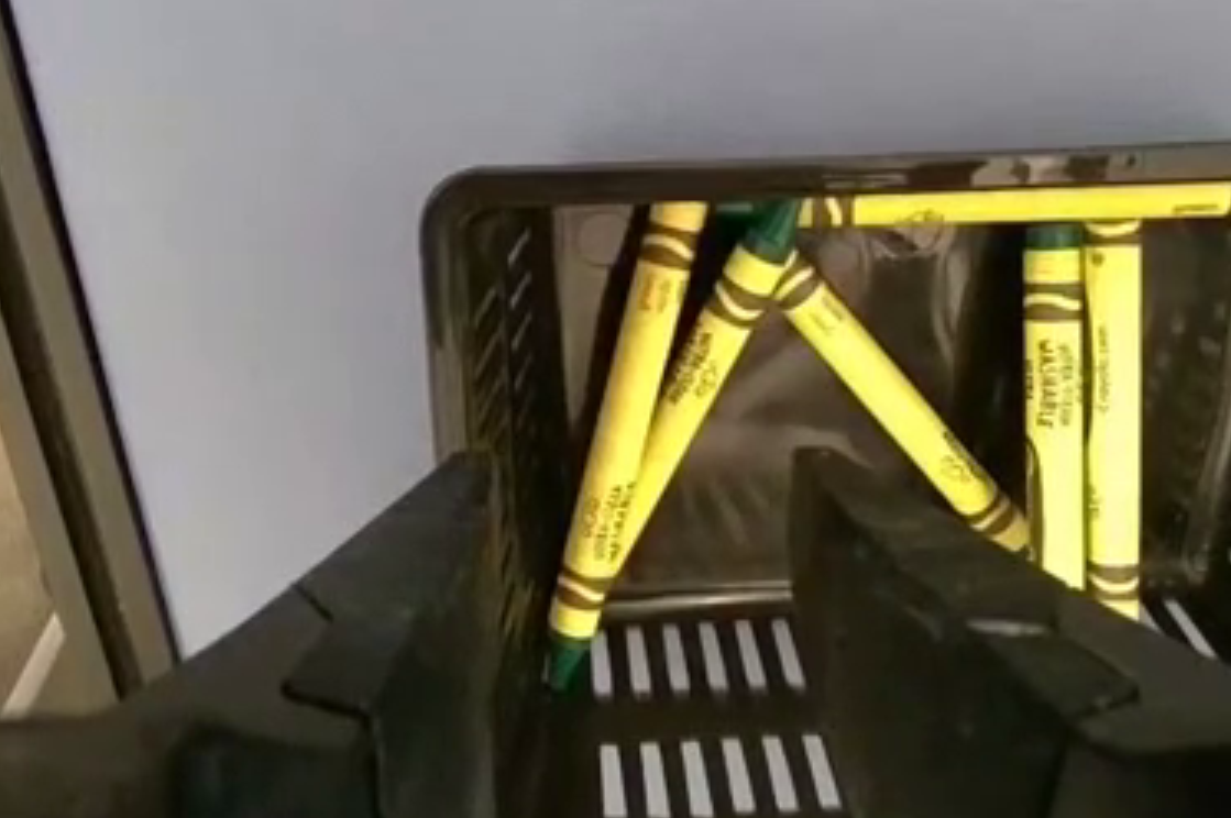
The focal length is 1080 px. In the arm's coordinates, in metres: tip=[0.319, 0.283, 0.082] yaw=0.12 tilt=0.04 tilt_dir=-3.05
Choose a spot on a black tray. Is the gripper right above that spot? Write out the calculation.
Black tray: at (490, 387)
Where the gripper would land: (640, 290)
Error right in the picture ≈ -0.021 m
Error up in the picture ≈ -0.005 m
Picture right, in the arm's axes = (cos(yaw), sin(yaw)) = (cos(0.12), sin(0.12)) = (0.993, 0.120)
Picture up, in the arm's axes = (-sin(yaw), cos(yaw)) = (-0.120, 0.993)
Move = error right × picture right + error up × picture up = -0.021 × (0.993, 0.120) + (-0.005) × (-0.120, 0.993) = (-0.020, -0.007) m
New position = tip + move = (0.319, 0.283) + (-0.020, -0.007) = (0.299, 0.276) m
Length of the move = √((-0.020)² + (-0.007)²) = 0.021 m
Lined up (within 0.02 m)? 0.021 ≥ 0.02, so no
